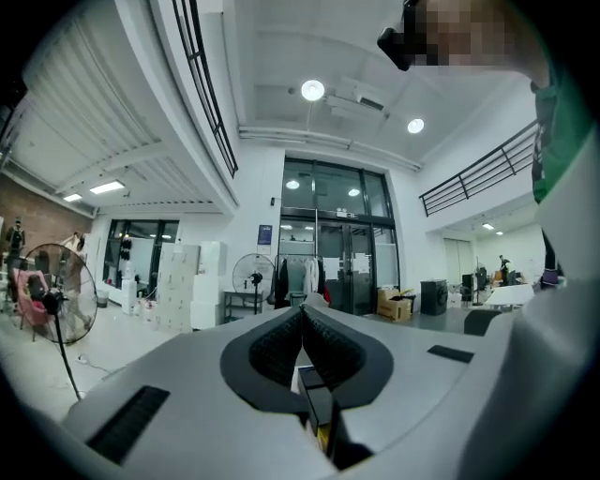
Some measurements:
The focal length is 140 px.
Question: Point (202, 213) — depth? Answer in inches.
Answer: 121.7 in

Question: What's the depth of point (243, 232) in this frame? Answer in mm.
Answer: 3172 mm

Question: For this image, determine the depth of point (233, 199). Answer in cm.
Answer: 295.3 cm

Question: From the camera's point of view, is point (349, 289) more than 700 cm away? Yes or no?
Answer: no

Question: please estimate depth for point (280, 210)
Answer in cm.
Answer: 349.2 cm

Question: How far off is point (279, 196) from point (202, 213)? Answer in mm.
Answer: 2016 mm

